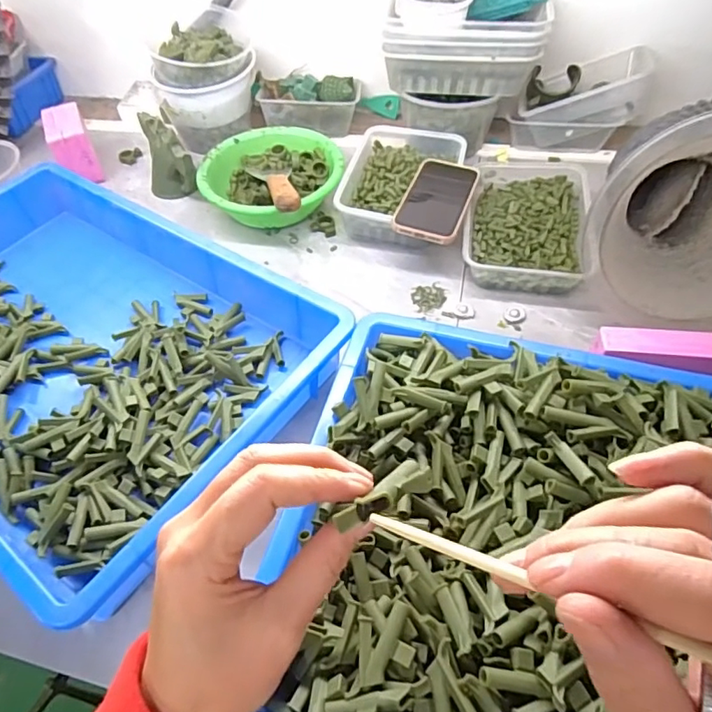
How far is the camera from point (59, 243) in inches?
28.27

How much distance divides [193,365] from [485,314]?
0.345 meters

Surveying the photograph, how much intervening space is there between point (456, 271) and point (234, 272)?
0.280m

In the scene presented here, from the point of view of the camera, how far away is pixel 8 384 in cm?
55.5

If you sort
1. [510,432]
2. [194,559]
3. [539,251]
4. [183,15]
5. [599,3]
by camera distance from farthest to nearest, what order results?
[183,15] → [599,3] → [539,251] → [510,432] → [194,559]

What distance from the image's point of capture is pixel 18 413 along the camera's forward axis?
1.771ft

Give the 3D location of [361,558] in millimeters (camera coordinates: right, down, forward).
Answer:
(3, 152, 393)

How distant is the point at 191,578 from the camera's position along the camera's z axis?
195 mm

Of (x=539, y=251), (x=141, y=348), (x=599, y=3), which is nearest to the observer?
(x=141, y=348)

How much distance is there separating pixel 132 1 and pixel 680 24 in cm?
87.0

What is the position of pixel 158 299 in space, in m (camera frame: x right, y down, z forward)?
(-0.256, -0.073, 0.658)

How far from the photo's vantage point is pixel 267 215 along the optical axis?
72.7 centimetres

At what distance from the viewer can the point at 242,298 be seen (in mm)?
627

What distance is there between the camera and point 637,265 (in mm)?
642

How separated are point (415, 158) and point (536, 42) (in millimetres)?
200

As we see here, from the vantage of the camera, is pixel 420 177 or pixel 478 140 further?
pixel 478 140

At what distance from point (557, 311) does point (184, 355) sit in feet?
1.437

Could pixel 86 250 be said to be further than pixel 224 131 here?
No

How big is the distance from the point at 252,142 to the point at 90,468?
1.752ft

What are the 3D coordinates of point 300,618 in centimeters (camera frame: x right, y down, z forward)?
(-2.3, 10.7, 21.1)

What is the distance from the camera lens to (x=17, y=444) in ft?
1.629

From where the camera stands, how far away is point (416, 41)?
0.737m

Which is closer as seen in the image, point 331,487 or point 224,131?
point 331,487
